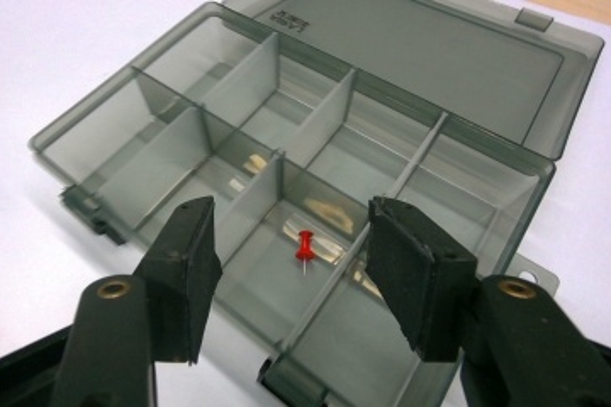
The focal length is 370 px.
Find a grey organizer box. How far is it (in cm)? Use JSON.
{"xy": [421, 119], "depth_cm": 18.0}
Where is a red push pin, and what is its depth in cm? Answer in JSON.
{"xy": [304, 255], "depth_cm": 17.6}
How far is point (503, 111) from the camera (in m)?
0.212
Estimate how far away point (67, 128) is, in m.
0.178
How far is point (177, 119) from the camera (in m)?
0.168
